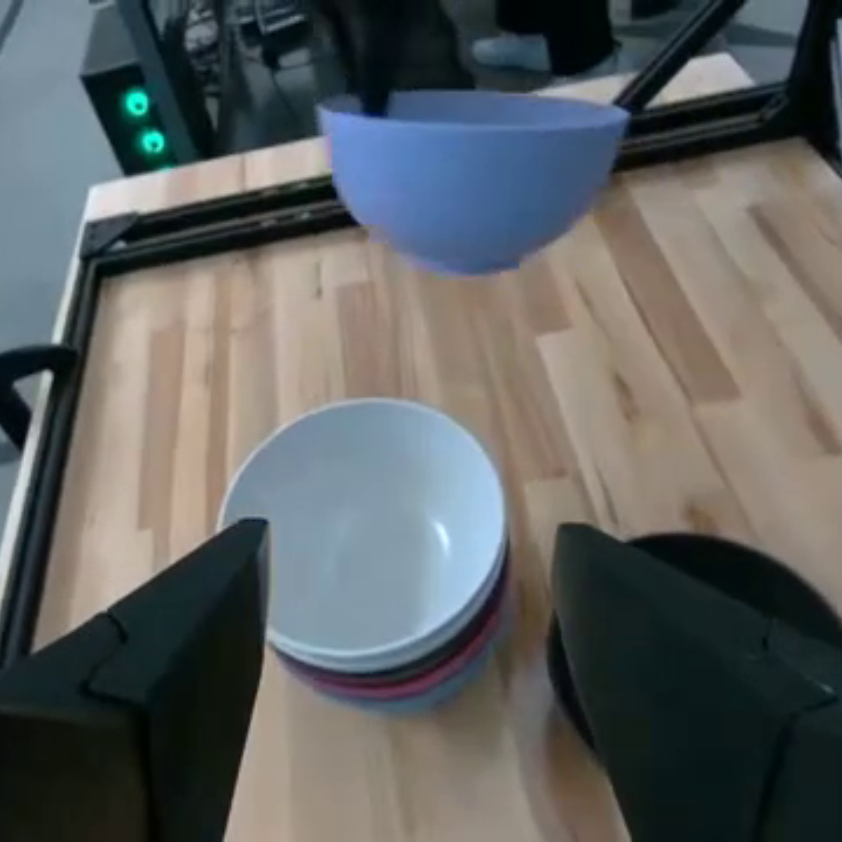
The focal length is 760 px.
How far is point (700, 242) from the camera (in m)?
0.683
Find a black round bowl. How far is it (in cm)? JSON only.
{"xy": [712, 560], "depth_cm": 42.4}
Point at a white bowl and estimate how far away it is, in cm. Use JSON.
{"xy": [368, 480], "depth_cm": 45.7}
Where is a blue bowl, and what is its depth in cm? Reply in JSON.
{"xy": [468, 174], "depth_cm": 33.2}
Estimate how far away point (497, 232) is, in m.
0.352
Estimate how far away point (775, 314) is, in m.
0.613
